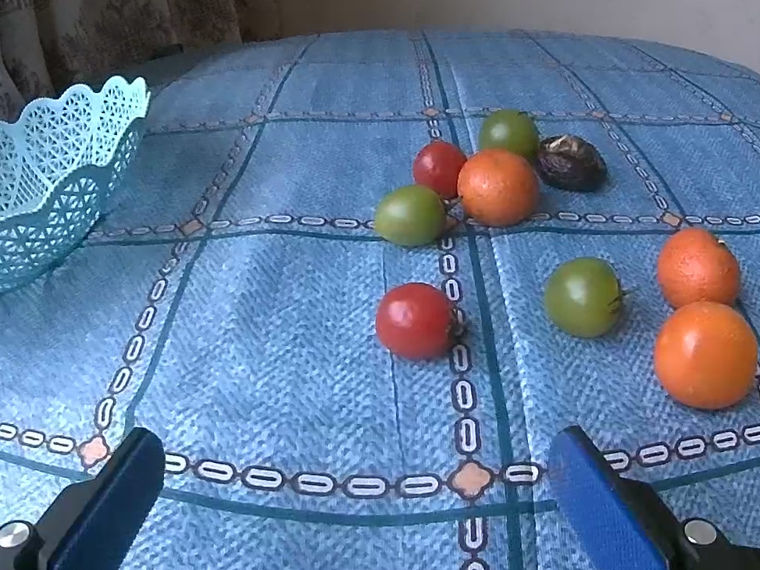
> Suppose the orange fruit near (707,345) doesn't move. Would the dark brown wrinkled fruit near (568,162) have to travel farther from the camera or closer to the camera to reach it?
closer
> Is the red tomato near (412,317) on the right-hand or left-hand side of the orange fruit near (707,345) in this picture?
left
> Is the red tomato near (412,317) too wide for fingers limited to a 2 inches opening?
no
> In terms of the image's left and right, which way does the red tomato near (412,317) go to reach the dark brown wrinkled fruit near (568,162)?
right
